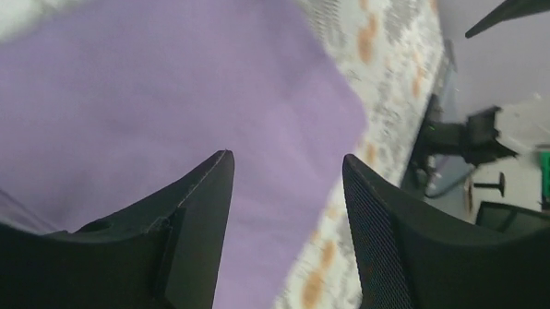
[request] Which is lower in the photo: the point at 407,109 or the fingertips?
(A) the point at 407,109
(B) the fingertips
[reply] B
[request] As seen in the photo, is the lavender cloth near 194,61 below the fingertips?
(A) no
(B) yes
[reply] A
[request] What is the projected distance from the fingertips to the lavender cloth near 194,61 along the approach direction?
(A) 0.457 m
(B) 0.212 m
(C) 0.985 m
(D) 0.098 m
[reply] D
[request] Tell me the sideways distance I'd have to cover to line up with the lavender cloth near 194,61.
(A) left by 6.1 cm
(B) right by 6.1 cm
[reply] A
